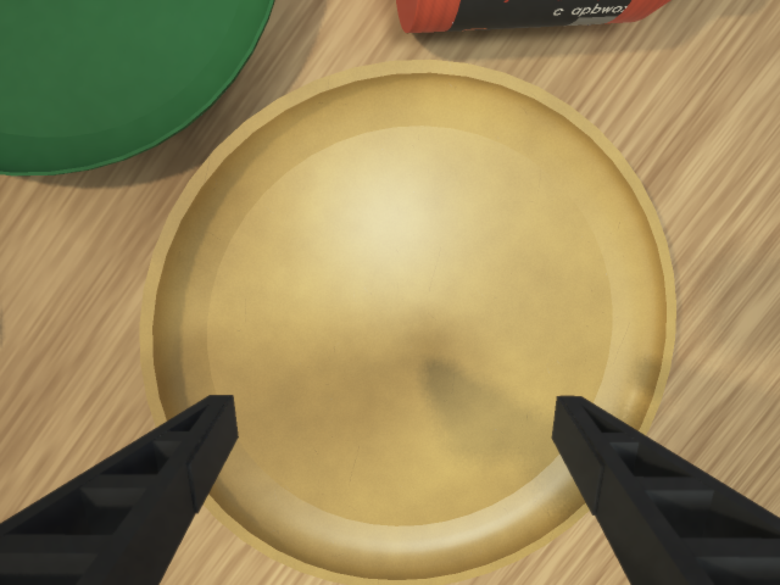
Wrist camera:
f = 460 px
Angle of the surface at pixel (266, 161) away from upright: 65 deg
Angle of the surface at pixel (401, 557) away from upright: 52 deg
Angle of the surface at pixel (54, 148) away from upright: 59 deg
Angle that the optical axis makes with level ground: 78 deg
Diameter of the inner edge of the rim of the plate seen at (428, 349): 0.22 metres
